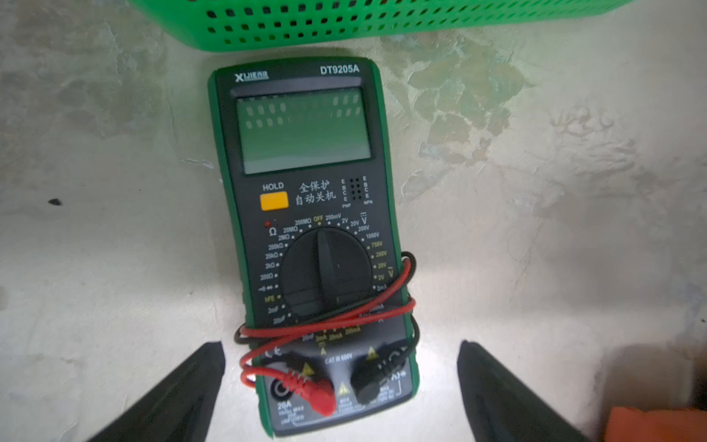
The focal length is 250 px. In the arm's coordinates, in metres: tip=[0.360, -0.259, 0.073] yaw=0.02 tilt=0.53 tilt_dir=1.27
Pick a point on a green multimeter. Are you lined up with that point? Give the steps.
Green multimeter: at (309, 229)
Where the gripper would land: (337, 334)
Offset right in the image ~ -0.012 m
Offset up in the image ~ 0.045 m
Image right, in the arm's axes = (cos(yaw), sin(yaw)) = (cos(0.02), sin(0.02)) = (1.000, 0.020)
Image up, in the arm's axes = (-sin(yaw), cos(yaw)) = (-0.020, 1.000)
Move = offset right * image right + offset up * image up = -0.012 * (1.000, 0.020) + 0.045 * (-0.020, 1.000) = (-0.013, 0.045) m
Target = tip + move = (0.360, -0.259) + (-0.013, 0.045) = (0.347, -0.214) m
Distance to move = sqrt((-0.013)**2 + 0.045**2) = 0.047 m
Lined up (within 0.02 m)? 0.047 >= 0.02, so no
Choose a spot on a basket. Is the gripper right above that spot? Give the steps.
Basket: at (344, 27)
Where the gripper would land: (337, 334)
Offset right in the image ~ 0.008 m
Offset up in the image ~ 0.145 m
Image right, in the arm's axes = (cos(yaw), sin(yaw)) = (cos(0.02), sin(0.02)) = (1.000, 0.020)
Image up, in the arm's axes = (-sin(yaw), cos(yaw)) = (-0.020, 1.000)
Move = offset right * image right + offset up * image up = 0.008 * (1.000, 0.020) + 0.145 * (-0.020, 1.000) = (0.005, 0.145) m
Target = tip + move = (0.360, -0.259) + (0.005, 0.145) = (0.365, -0.114) m
Distance to move = sqrt(0.005**2 + 0.145**2) = 0.145 m
Lined up (within 0.02 m)? 0.145 >= 0.02, so no
